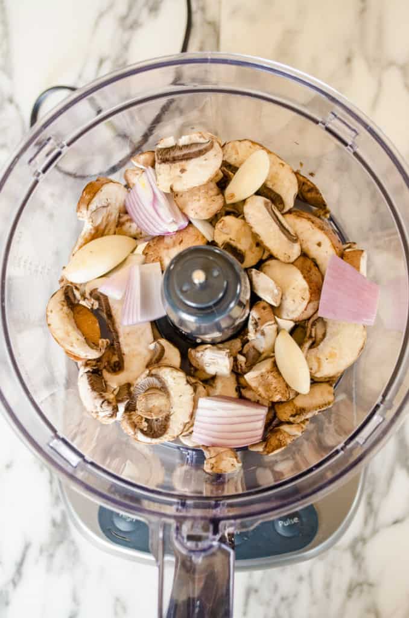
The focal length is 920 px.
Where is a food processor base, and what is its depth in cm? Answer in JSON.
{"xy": [250, 544], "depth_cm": 54.6}
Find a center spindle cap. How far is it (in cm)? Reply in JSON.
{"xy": [205, 293], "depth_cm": 47.7}
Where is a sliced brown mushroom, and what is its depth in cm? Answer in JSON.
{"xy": [123, 343], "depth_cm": 51.2}
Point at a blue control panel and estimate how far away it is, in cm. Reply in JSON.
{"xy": [245, 542], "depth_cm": 54.5}
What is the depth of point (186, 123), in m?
0.56
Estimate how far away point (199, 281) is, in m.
0.47
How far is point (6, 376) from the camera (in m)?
0.51
